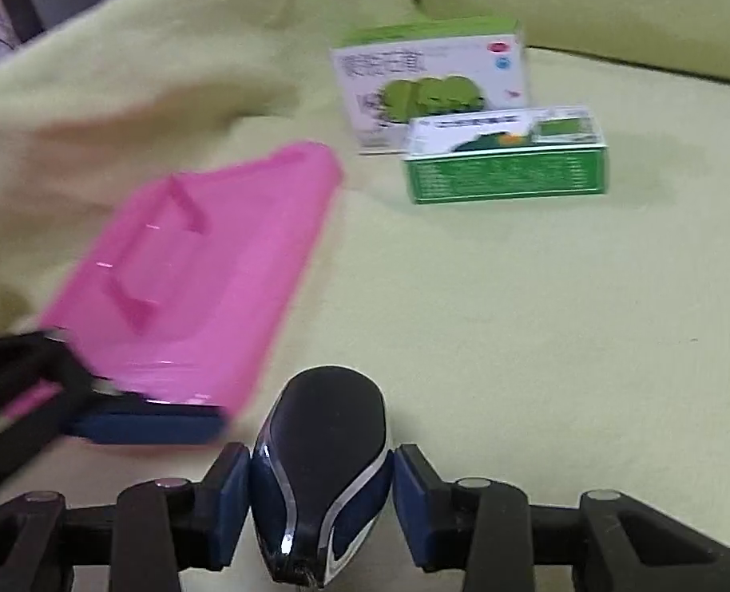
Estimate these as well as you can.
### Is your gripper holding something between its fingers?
Yes, there is an object between the gripper's fingers.

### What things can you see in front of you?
I can see a pink plastic tray-like object, two small cartons, a dark object that looks like a computer mouse, and black gripper parts, with a pale yellow-green cloth underneath.

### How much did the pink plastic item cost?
I can't tell its price from a photo.

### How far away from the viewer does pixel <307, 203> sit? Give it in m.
0.340

